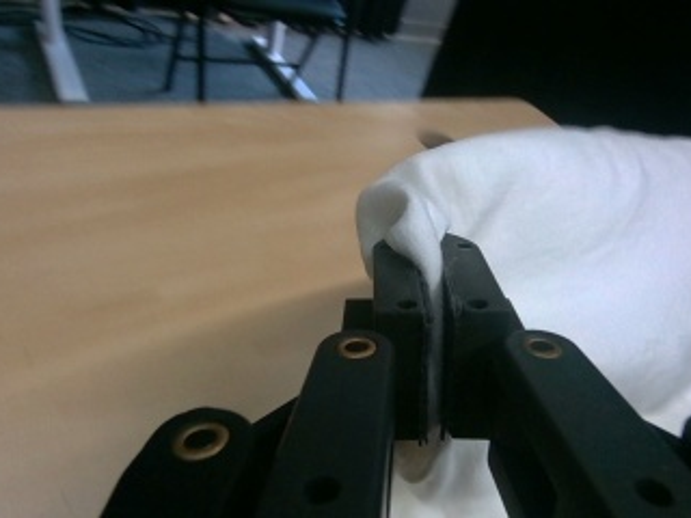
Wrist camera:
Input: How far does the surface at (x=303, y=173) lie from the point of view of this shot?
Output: 38.1 centimeters
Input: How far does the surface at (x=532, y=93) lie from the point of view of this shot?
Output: 133.1 centimeters
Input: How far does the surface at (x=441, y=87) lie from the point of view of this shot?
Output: 161.1 centimeters
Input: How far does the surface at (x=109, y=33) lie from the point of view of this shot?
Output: 172.5 centimeters
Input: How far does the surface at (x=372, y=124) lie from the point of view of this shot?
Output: 47.5 centimeters
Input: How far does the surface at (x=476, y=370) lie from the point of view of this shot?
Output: 7.8 centimeters
